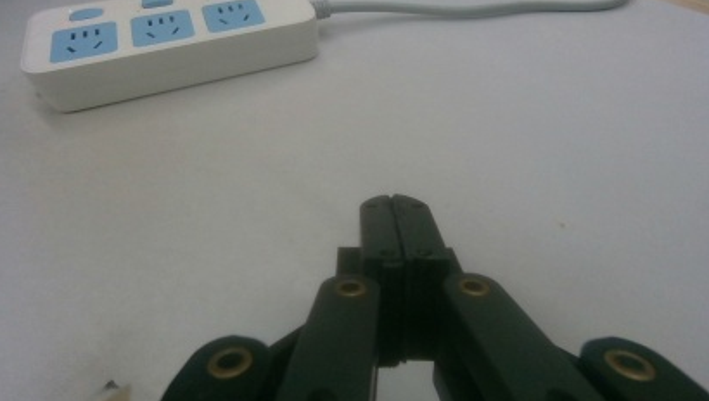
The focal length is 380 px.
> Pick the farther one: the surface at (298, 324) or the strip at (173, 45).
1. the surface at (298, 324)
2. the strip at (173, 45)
2
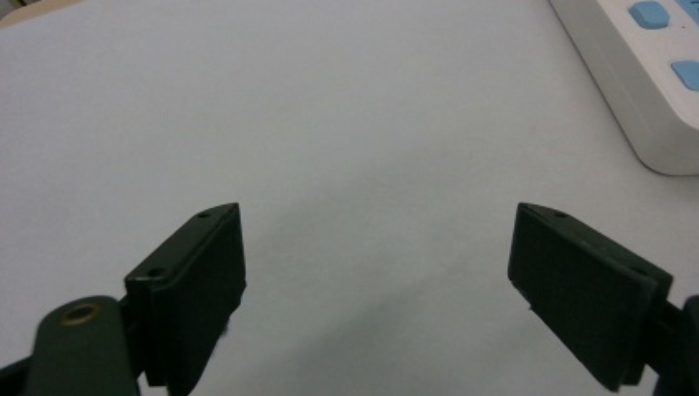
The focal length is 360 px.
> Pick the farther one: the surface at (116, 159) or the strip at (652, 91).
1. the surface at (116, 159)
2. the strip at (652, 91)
1
